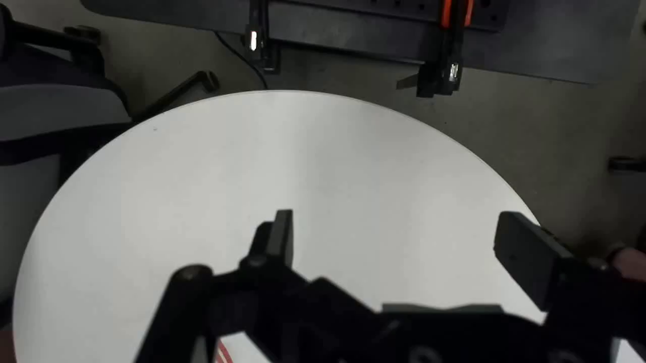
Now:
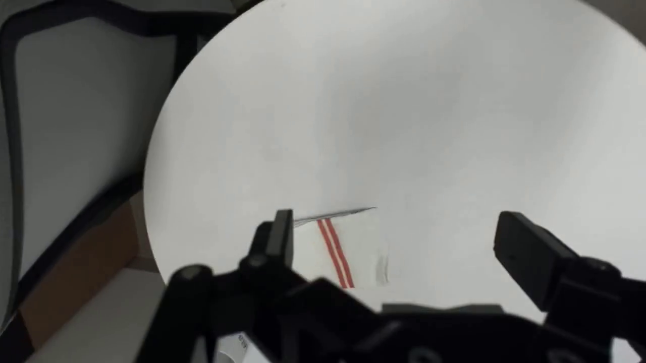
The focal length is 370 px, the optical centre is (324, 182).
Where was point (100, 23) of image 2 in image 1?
out of view
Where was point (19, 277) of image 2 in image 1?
out of view
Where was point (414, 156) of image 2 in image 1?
[300, 264]
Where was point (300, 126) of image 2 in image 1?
[184, 242]
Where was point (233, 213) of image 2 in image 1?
[119, 338]
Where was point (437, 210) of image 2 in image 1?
hidden
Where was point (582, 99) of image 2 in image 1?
[440, 204]
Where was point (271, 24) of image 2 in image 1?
[146, 148]
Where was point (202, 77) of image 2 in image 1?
[77, 200]
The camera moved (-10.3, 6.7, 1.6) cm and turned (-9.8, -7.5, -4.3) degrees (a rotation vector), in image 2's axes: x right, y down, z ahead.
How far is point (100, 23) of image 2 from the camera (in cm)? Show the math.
In image 1: out of view, so can't triangulate
Depth ≈ 48.7 cm
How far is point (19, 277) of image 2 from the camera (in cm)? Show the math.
In image 1: out of view, so can't triangulate
Depth ≈ 51.0 cm
